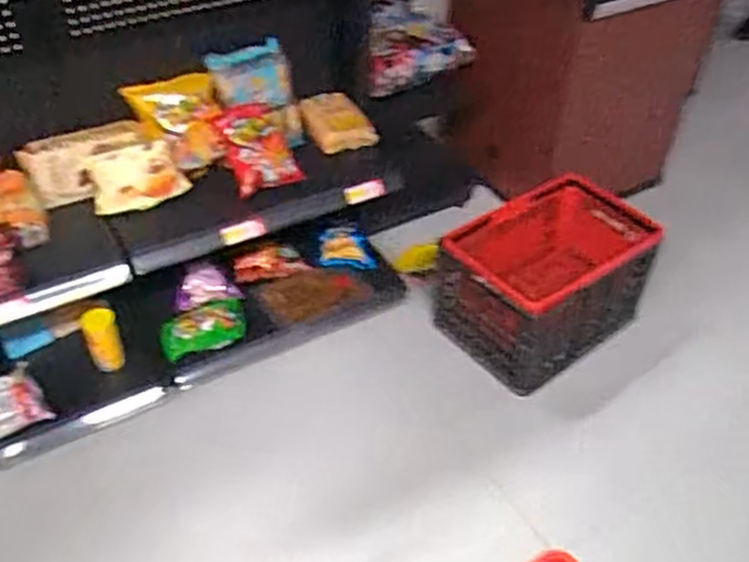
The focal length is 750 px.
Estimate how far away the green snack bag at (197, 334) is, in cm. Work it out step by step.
Edges: (159, 341), (245, 317)
Actual size ~ 21.8 cm
Size in pixels = sqrt((245 - 159)**2 + (341 - 317)**2) = 89 px
Depth = focal length * actual size / size in pixels = 750 * 21.8 / 89 = 183.7 cm
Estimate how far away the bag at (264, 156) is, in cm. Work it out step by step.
Edges: (237, 105), (273, 187)
Actual size ~ 21.2 cm
Size in pixels = sqrt((273 - 237)**2 + (187 - 105)**2) = 90 px
Depth = focal length * actual size / size in pixels = 750 * 21.2 / 90 = 176.7 cm
